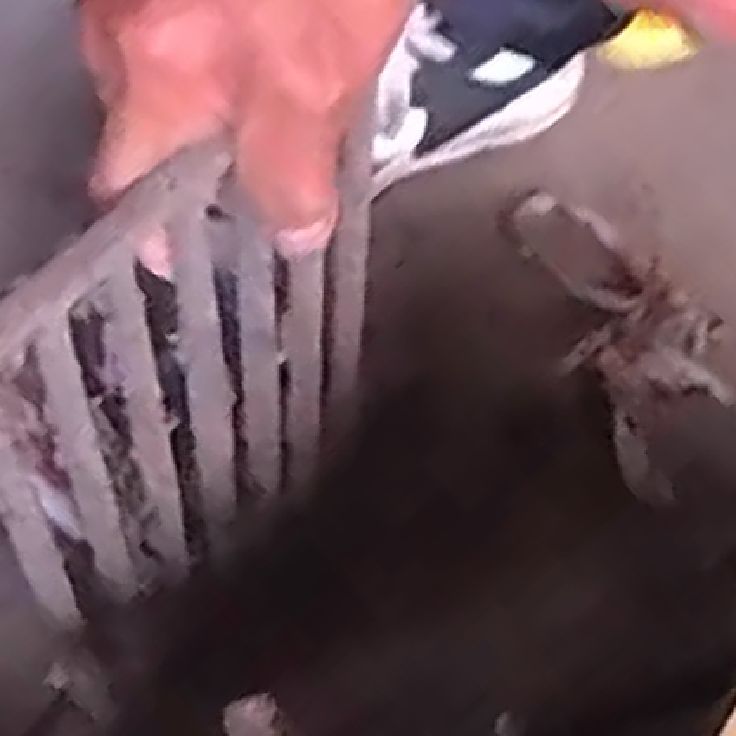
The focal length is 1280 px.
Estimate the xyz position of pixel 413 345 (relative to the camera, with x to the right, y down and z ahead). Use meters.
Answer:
(0.020, -0.010, 0.589)

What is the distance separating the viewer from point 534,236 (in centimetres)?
61.8

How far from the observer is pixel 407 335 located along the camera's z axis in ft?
1.94

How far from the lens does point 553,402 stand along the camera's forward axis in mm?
571

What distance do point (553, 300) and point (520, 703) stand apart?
18.9 centimetres

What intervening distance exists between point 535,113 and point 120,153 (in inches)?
14.56

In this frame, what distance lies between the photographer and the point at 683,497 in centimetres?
56.3

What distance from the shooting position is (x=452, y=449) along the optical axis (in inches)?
22.05

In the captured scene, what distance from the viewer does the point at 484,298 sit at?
60.5 centimetres

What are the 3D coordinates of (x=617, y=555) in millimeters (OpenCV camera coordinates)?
(104, 79, 549)

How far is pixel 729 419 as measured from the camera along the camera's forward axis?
0.59 m

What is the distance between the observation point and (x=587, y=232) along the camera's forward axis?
0.62 meters

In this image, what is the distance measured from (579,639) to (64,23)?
385 millimetres

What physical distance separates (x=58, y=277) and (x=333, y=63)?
3.12 inches

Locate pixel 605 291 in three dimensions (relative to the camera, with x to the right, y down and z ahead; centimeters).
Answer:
(10.6, -3.4, 60.3)

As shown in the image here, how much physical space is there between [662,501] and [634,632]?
61 mm

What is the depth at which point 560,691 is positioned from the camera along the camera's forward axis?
0.51 meters
